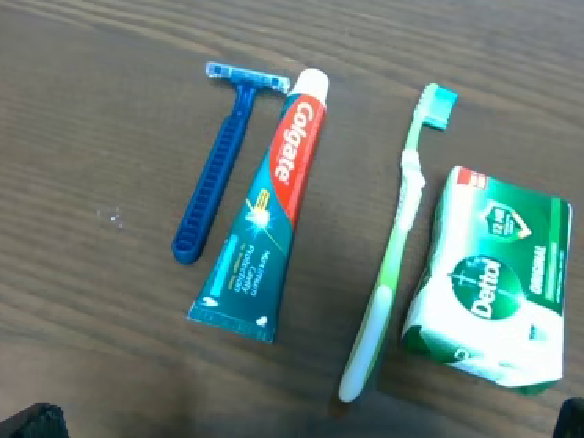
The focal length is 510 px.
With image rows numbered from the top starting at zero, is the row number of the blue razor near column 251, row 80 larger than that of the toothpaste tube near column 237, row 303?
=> no
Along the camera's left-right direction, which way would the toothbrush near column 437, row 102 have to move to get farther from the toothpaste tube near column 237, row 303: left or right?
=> right
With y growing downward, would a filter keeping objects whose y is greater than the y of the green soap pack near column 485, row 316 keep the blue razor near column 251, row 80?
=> no
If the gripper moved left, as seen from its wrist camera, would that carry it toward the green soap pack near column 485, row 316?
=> no
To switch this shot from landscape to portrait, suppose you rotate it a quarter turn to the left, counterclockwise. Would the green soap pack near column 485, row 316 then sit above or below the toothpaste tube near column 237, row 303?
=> above
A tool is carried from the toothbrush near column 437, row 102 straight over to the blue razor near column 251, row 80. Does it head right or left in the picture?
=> left
